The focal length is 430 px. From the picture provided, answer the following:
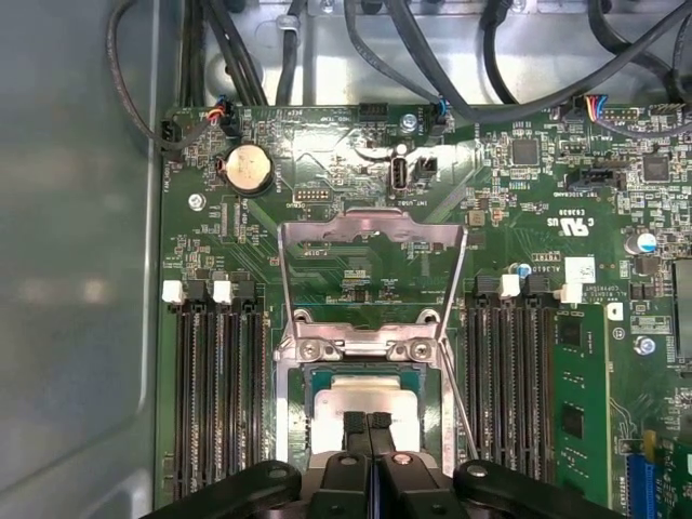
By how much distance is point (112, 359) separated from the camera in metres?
0.157

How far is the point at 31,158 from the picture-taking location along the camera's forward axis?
0.116 metres

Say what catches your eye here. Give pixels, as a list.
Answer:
- cpu cover [374, 233]

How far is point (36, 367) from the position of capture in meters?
0.118

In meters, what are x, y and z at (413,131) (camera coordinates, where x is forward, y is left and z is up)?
(0.191, -0.031, 0.059)

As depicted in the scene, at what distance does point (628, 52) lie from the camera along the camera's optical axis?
0.573ft

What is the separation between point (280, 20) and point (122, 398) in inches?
7.23

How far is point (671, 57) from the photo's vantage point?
7.45 inches

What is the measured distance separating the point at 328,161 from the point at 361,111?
0.086 ft

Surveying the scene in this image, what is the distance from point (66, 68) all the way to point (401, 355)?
0.155 metres

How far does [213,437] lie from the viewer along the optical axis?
181 mm

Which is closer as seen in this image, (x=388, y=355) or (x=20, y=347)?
(x=20, y=347)

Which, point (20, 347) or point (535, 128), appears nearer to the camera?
point (20, 347)

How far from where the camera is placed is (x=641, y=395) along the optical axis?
18.1 cm

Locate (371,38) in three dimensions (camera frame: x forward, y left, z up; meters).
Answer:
(0.208, -0.014, 0.110)

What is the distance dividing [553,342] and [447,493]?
10.7 cm

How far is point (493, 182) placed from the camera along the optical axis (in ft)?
0.620
